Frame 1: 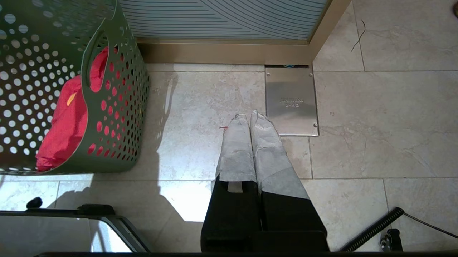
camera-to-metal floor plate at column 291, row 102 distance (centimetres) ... 73.7
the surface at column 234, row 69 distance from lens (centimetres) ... 76.0
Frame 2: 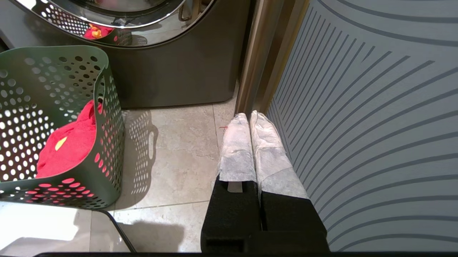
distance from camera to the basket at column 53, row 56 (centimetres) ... 65.3
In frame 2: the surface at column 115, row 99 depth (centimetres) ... 68.0
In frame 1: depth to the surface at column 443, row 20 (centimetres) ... 80.9
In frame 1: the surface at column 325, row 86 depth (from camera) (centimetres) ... 75.1
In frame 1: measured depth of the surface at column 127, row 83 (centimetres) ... 52.5
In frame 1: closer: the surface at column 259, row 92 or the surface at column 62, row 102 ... surface at column 62, row 102
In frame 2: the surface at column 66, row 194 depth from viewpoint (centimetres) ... 52.4
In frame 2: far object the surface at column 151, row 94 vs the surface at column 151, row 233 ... surface at column 151, row 94
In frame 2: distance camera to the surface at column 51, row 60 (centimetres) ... 65.6
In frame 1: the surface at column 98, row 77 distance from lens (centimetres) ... 51.7
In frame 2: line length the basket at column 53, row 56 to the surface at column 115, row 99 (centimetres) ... 20.5
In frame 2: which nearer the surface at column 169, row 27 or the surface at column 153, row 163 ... surface at column 169, row 27
